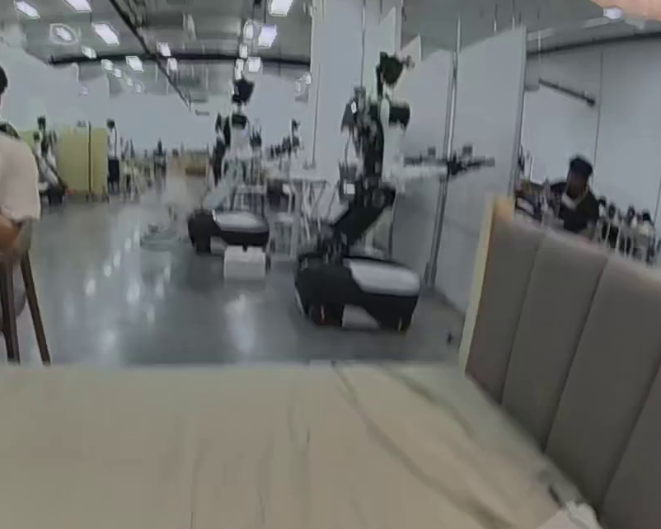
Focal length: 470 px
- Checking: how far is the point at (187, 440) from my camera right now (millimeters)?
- It's 661 mm away.
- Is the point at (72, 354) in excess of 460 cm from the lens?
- no
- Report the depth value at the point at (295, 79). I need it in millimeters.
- I'd say 7239 mm.
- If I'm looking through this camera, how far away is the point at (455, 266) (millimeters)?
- Roughly 3224 mm.
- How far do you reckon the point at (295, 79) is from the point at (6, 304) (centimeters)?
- Around 686.0 cm.
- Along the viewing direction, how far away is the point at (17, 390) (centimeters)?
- Maybe 70.8 cm.
